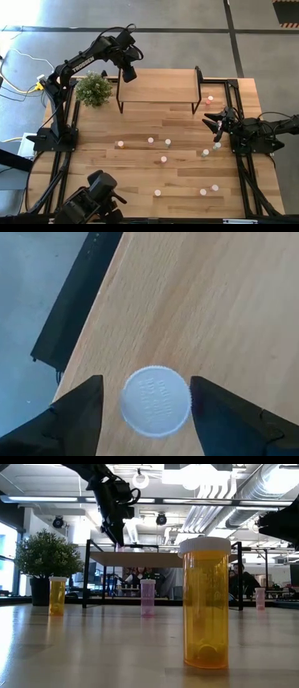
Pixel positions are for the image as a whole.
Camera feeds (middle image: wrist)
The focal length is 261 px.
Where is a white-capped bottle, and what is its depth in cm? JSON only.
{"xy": [156, 401], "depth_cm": 8.5}
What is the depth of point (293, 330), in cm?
14.5
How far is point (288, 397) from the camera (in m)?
0.14
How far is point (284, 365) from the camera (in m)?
0.14
